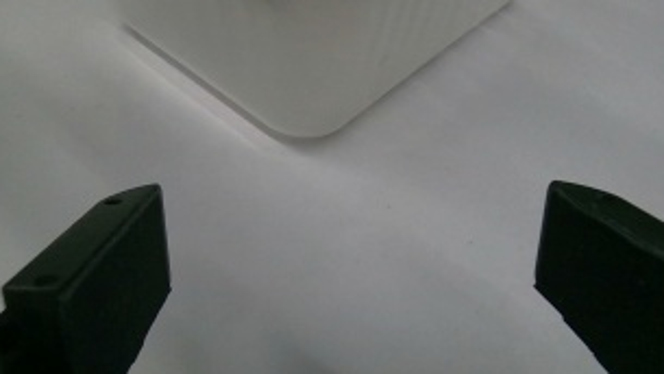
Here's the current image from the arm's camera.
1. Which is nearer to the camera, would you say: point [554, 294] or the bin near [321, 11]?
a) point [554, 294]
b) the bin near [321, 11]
a
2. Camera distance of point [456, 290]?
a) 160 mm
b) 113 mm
a
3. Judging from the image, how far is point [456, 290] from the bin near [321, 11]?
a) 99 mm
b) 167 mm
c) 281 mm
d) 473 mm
a
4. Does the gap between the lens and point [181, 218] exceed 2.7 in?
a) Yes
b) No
a
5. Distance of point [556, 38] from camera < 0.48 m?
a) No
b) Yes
b
